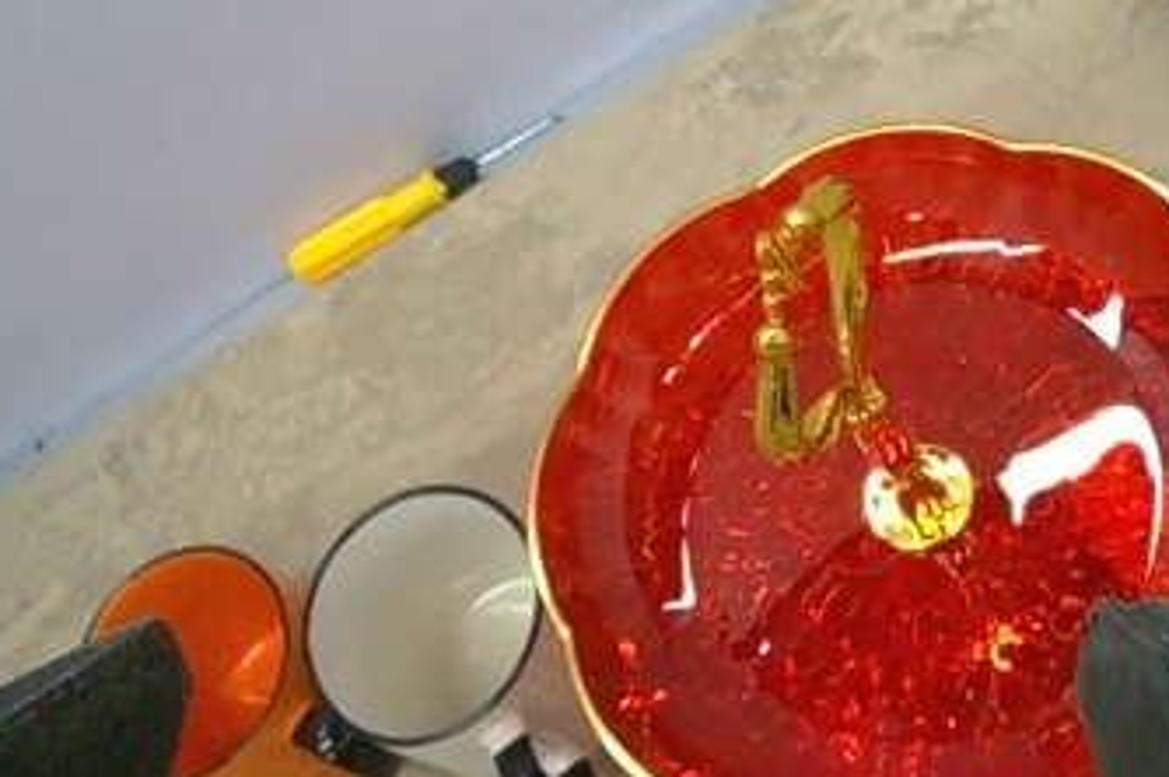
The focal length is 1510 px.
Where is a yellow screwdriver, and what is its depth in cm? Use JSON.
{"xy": [390, 215], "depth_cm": 69.6}
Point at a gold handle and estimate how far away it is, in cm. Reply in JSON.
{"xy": [915, 502], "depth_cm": 31.6}
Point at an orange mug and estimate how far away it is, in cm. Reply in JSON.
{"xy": [274, 757], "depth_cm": 51.9}
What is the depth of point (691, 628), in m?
0.32
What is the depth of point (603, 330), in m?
0.35
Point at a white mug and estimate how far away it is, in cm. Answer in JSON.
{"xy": [439, 670], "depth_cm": 53.1}
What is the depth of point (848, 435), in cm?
32.1
